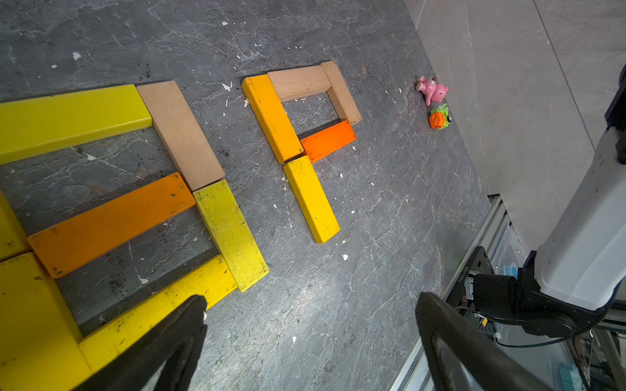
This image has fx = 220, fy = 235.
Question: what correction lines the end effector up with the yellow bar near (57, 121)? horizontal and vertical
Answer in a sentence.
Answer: In the wrist camera view, aligning the jaws with the yellow bar near (57, 121) takes a move of 0.169 m left and 0.059 m up.

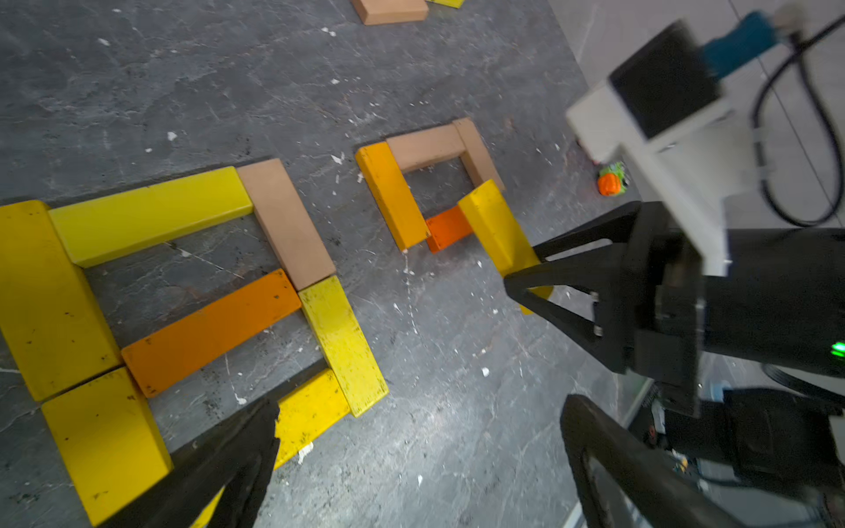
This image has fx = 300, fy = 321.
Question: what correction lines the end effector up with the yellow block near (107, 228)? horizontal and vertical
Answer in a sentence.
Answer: In the wrist camera view, aligning the jaws with the yellow block near (107, 228) takes a move of 0.172 m left and 0.026 m up.

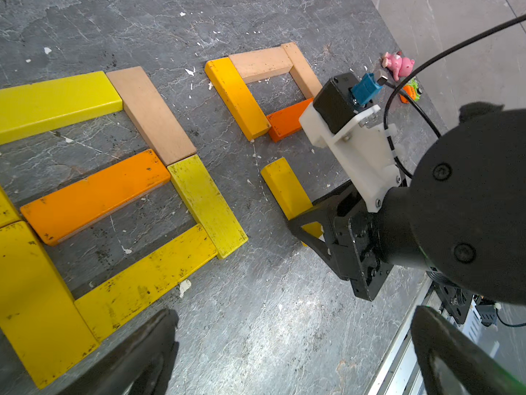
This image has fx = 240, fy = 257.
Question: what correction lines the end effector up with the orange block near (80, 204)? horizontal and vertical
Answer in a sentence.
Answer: In the wrist camera view, aligning the jaws with the orange block near (80, 204) takes a move of 0.151 m left and 0.001 m up.

